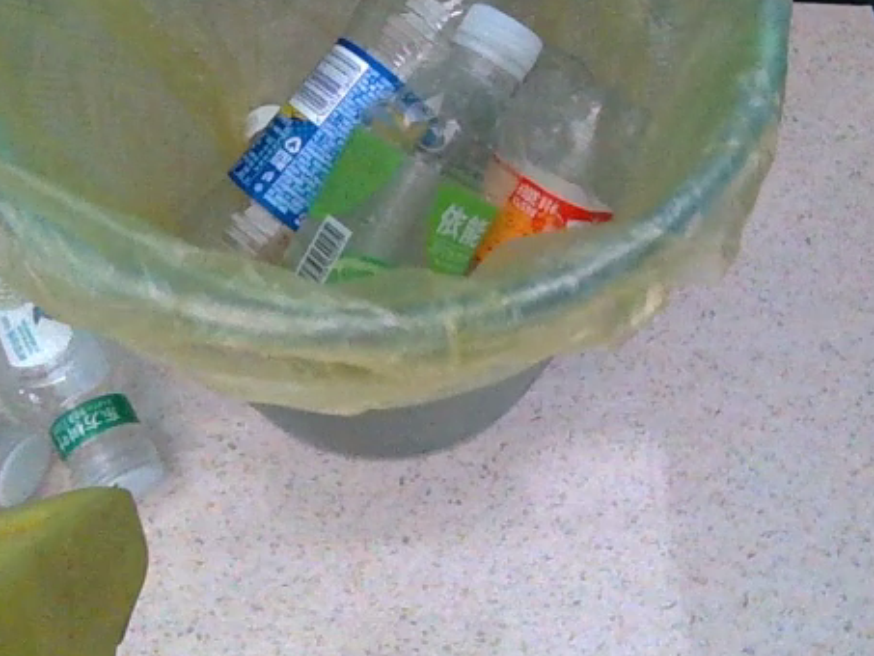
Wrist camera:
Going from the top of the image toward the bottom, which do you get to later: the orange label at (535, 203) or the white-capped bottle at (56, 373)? the white-capped bottle
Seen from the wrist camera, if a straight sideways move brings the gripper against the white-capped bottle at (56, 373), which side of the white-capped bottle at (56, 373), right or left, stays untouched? left
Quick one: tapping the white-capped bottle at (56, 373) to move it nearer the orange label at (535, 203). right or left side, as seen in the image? left
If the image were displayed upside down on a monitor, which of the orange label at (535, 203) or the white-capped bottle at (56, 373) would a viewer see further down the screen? the orange label
